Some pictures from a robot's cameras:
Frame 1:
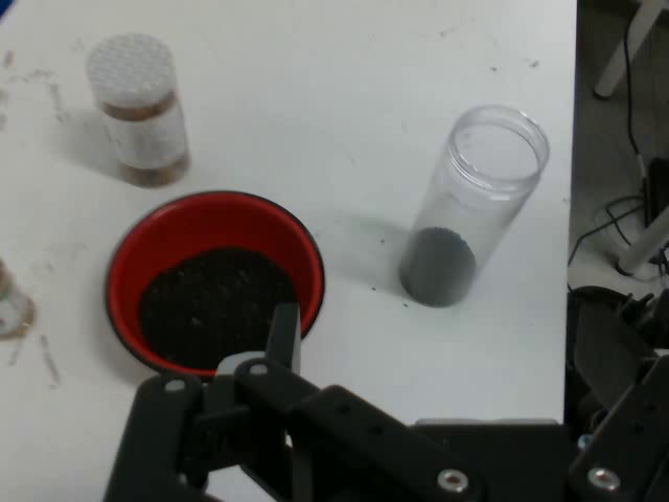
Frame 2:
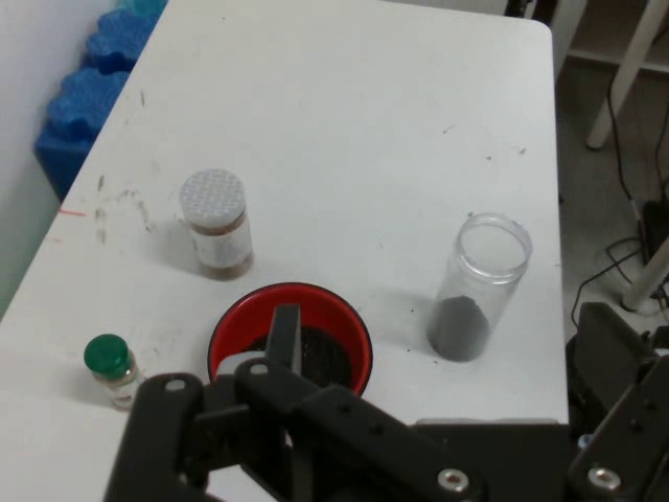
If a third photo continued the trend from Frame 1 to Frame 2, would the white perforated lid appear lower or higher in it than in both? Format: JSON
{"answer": "lower"}
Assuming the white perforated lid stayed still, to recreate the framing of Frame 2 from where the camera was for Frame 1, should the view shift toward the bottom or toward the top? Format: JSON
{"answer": "toward the top"}
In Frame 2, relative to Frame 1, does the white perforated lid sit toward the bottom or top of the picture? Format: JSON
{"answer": "bottom"}
